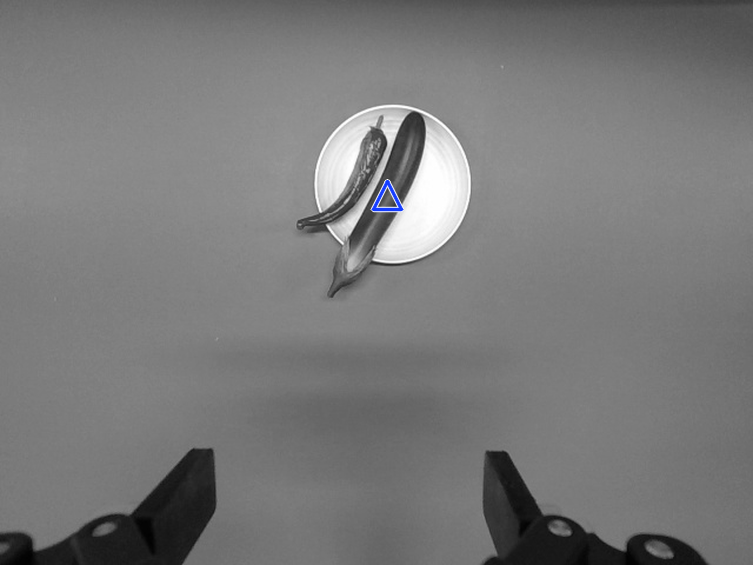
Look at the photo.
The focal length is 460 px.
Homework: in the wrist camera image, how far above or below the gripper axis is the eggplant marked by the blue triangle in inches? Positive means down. -5.5
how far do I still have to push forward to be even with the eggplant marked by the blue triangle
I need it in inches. 16.0
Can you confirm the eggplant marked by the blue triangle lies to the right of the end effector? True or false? true
